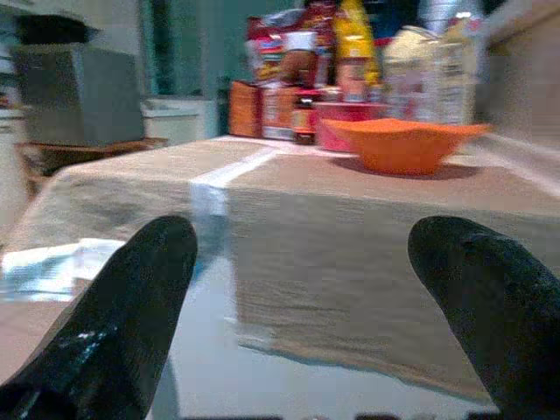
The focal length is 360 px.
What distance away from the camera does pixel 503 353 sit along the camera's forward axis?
6.8 centimetres

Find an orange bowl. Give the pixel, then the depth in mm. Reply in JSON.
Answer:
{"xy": [399, 145], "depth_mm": 370}

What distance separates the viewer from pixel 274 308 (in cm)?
37.3

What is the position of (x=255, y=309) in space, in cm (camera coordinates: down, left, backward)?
(10.8, 2.8, -38.3)

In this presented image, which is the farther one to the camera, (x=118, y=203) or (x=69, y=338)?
(x=118, y=203)

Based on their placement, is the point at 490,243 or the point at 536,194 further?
the point at 536,194

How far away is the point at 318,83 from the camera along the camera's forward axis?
2.274ft

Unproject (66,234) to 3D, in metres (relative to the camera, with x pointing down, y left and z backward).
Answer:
(0.030, 0.245, -0.406)

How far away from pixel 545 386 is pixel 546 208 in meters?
0.27

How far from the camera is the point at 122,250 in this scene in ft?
0.26

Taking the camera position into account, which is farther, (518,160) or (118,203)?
(518,160)

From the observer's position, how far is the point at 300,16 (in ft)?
2.21

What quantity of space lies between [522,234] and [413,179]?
121mm

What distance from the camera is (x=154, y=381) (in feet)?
0.25

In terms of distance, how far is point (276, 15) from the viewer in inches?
27.30

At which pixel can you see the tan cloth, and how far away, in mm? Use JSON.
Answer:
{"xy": [350, 227], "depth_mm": 313}

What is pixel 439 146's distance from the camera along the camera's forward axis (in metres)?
0.36

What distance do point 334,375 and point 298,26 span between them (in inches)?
23.60

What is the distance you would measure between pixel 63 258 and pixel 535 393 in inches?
17.88
